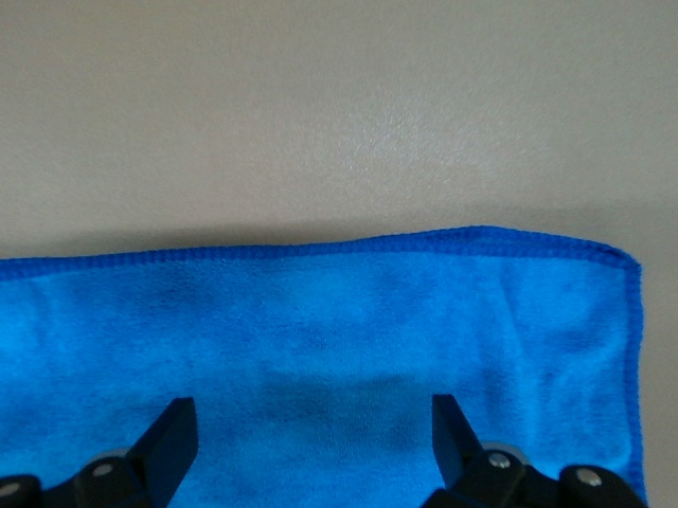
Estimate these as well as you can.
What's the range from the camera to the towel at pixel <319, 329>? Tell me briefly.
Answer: Looks like 0.168 m.
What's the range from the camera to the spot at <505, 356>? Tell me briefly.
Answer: Looks like 0.168 m.
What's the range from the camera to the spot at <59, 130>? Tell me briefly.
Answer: Looks like 0.162 m.
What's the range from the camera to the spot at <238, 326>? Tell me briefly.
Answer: Looks like 0.167 m.
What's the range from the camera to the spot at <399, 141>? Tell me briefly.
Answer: Looks like 0.165 m.
